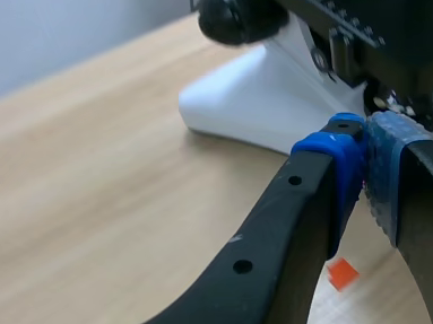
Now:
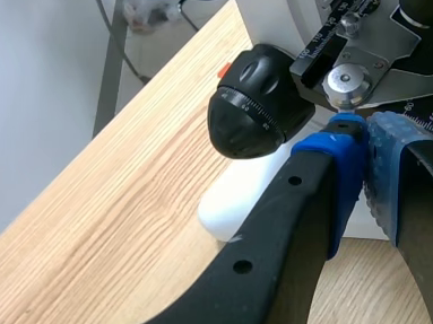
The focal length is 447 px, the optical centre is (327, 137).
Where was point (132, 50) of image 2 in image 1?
hidden
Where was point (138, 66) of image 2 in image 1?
hidden
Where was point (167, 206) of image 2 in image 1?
[163, 98]
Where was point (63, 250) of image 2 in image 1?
[76, 104]
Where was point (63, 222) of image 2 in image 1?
[84, 87]
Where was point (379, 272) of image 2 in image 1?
hidden
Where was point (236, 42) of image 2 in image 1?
hidden
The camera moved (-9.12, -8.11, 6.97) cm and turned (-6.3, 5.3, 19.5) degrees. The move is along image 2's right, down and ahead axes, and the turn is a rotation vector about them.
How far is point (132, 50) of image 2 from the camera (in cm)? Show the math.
Match in image 1: hidden, so can't triangulate
Estimated depth ~ 158.8 cm
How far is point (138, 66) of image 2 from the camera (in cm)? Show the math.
Match in image 1: hidden, so can't triangulate
Estimated depth ~ 153.7 cm
